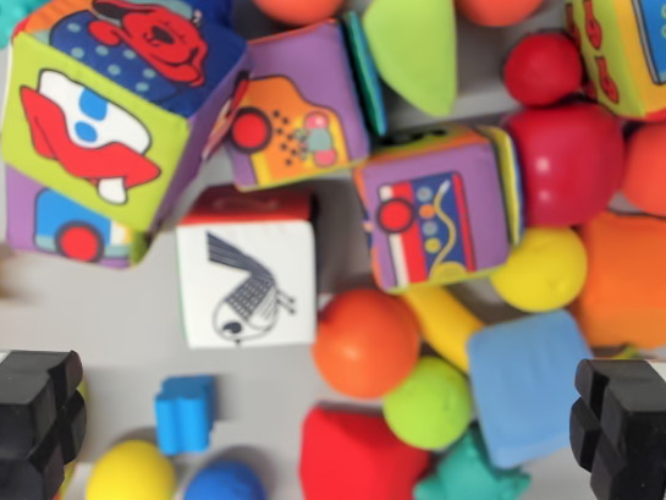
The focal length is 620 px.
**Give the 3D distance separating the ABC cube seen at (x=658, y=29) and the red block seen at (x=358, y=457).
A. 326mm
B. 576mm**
A

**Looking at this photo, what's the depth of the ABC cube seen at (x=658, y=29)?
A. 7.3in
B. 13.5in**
B

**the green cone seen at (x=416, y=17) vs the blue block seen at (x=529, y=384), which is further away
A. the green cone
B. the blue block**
B

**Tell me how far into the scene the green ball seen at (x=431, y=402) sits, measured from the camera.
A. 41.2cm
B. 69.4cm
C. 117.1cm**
A

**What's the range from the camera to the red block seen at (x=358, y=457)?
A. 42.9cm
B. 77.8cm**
A

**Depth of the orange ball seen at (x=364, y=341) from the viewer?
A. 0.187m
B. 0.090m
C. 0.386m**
C

